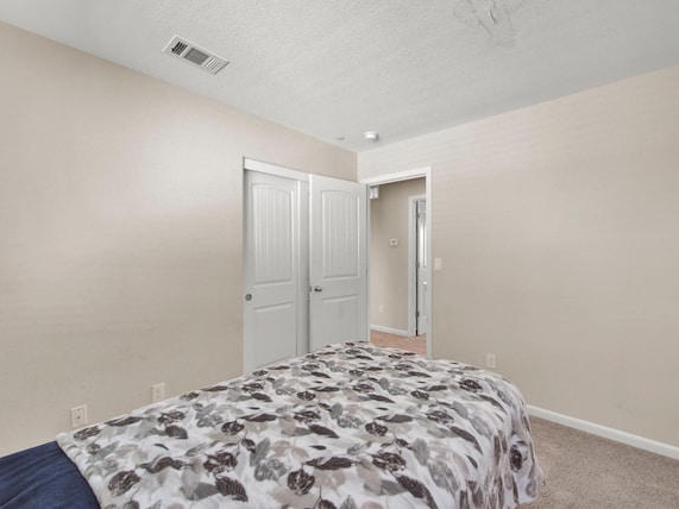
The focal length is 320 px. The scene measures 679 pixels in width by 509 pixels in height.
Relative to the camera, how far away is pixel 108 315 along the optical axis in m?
2.03

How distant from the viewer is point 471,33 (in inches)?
69.5

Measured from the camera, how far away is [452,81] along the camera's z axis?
88.6 inches

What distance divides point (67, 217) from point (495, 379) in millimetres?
2458

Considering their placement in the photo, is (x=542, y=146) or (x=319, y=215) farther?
(x=319, y=215)

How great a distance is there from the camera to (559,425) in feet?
7.96

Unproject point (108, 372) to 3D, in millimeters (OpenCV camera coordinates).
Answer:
(-1440, 740, 2032)

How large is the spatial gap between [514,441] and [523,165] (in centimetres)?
212

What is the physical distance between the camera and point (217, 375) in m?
2.55

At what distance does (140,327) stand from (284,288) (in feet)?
4.08

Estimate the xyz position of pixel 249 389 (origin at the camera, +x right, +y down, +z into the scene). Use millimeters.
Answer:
(-395, 591, 1419)

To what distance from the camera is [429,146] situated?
3.22m

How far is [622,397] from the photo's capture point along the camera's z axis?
7.18ft

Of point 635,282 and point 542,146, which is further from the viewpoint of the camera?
point 542,146

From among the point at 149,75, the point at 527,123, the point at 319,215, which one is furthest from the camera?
the point at 319,215

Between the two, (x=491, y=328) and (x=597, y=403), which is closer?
(x=597, y=403)

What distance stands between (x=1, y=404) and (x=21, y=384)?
110mm

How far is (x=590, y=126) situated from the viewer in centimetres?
233

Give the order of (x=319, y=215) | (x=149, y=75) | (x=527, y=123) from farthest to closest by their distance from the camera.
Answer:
(x=319, y=215), (x=527, y=123), (x=149, y=75)

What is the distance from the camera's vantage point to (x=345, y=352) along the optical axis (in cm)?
191

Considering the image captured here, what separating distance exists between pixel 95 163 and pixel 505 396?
2.56m

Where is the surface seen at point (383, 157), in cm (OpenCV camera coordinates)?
(49, -108, 362)

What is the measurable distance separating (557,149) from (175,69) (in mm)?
2789
